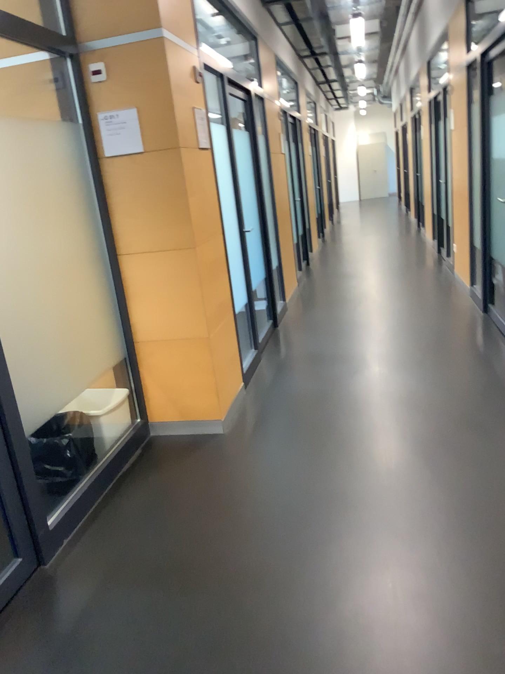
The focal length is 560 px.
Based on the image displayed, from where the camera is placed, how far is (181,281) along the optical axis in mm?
2980

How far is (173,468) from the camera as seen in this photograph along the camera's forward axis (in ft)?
9.52

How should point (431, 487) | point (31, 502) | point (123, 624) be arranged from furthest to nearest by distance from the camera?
1. point (431, 487)
2. point (31, 502)
3. point (123, 624)

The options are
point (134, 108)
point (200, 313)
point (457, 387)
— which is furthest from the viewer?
point (457, 387)

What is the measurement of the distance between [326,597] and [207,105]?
287cm

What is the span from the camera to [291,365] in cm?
418

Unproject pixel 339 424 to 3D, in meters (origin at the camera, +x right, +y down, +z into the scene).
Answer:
(0.49, 0.50, 3.17)

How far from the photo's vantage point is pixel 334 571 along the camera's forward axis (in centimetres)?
203

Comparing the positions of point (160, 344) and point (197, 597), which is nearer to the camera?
point (197, 597)

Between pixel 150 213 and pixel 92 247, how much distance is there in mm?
395

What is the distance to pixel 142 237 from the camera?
9.70 ft

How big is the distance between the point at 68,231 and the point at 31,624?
1.86 m

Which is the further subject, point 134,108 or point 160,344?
point 160,344

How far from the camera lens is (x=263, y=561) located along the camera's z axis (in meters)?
2.13

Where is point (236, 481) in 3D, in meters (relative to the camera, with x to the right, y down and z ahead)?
(-0.08, 0.71, 2.70)

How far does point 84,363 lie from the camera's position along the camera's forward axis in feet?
9.03

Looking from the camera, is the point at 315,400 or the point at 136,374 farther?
the point at 315,400

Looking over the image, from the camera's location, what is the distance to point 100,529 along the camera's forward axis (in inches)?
96.0

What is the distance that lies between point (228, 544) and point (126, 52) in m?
2.31

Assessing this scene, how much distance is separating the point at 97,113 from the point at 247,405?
1889 millimetres

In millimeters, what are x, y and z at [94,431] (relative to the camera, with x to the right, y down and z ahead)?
(-856, 521, 3012)

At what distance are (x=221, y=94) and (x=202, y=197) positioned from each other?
3.50 feet

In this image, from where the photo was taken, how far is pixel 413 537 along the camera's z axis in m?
2.16
